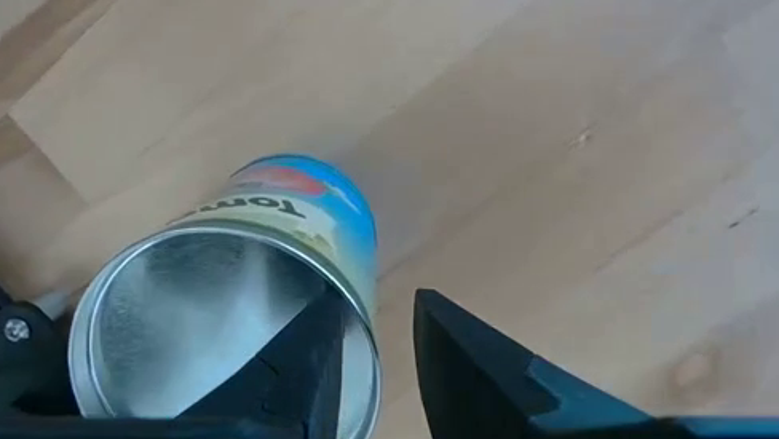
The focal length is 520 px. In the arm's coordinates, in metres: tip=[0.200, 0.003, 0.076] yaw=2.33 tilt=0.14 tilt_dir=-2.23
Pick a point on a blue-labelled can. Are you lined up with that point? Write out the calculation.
Blue-labelled can: at (225, 328)
Where the gripper would land: (368, 296)
Offset right in the image ≈ -0.036 m
Offset up in the image ≈ -0.014 m
Image right, in the arm's axes = (cos(yaw), sin(yaw)) = (cos(2.33), sin(2.33)) = (-0.688, 0.725)
Image up, in the arm's axes = (-sin(yaw), cos(yaw)) = (-0.725, -0.688)
Move = offset right × image right + offset up × image up = -0.036 × (-0.688, 0.725) + (-0.014) × (-0.725, -0.688) = (0.035, -0.016) m
New position = tip + move = (0.200, 0.003) + (0.035, -0.016) = (0.235, -0.013) m
Distance to move = √(0.035² + (-0.016)²) = 0.038 m
Lined up (within 0.02 m)? 0.038 ≥ 0.02, so no
